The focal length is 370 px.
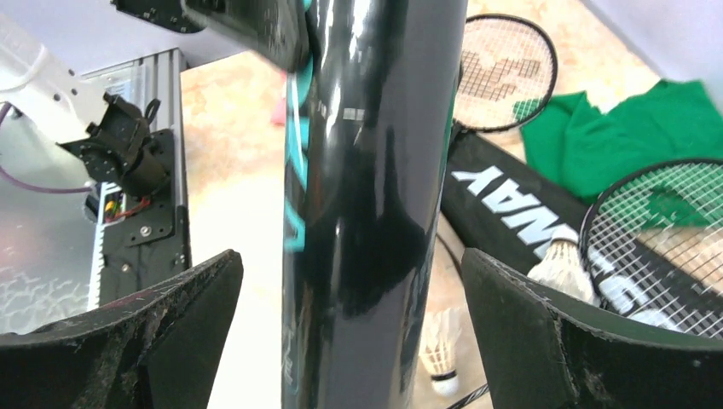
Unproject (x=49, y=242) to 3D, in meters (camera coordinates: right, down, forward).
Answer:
(-0.451, 0.051, 0.525)

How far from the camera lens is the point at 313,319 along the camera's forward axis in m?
0.141

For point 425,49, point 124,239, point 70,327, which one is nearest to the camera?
point 70,327

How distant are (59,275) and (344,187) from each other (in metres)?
0.559

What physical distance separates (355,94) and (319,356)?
9.9 cm

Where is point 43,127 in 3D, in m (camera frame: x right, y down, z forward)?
(-0.344, -0.086, 0.394)

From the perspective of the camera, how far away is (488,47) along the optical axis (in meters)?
0.583

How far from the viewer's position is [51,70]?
36.9 cm

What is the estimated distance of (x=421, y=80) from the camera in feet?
0.395

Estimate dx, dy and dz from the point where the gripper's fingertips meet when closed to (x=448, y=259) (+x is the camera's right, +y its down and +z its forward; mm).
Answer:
(107, 42, 292)

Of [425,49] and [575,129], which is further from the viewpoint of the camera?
[575,129]

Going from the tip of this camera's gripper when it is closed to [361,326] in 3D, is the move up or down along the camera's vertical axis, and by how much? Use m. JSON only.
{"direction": "down", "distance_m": 0.024}

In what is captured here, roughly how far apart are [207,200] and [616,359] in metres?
0.539

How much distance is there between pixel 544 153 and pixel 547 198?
2.75 inches

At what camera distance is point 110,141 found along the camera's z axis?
424 millimetres

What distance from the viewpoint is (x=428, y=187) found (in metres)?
0.134

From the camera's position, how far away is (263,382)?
405 millimetres

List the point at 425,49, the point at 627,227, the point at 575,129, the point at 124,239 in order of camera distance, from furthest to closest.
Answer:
the point at 124,239
the point at 575,129
the point at 627,227
the point at 425,49

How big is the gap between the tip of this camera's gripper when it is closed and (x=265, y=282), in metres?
0.340

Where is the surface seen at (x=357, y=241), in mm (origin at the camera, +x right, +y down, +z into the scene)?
(-1, 12, 130)

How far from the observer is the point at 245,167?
54.9 cm

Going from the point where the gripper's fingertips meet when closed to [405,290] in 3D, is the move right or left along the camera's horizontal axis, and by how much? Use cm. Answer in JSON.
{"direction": "right", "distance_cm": 2.1}

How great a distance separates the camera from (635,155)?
1.392 feet

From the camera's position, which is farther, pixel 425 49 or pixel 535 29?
pixel 535 29

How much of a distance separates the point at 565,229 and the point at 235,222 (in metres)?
0.410

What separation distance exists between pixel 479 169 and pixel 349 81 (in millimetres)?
391
